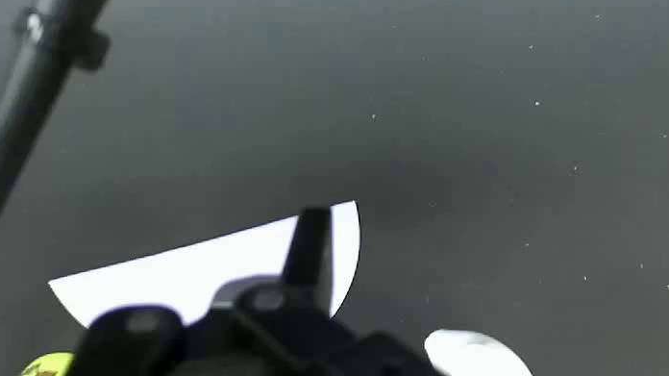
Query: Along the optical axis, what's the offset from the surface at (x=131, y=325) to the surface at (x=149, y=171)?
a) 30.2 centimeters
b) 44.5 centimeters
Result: b)
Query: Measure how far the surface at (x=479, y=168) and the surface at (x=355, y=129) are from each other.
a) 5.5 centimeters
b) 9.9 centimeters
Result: b)
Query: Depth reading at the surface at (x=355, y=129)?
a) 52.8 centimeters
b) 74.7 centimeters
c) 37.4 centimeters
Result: a)
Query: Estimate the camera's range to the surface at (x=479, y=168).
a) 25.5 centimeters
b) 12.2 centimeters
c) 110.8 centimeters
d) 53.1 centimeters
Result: d)
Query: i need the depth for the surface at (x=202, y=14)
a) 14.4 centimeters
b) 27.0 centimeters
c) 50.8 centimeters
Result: c)
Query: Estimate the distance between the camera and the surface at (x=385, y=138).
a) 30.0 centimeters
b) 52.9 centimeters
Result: b)
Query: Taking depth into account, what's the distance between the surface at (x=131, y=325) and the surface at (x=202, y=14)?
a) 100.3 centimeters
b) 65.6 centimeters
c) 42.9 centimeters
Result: c)
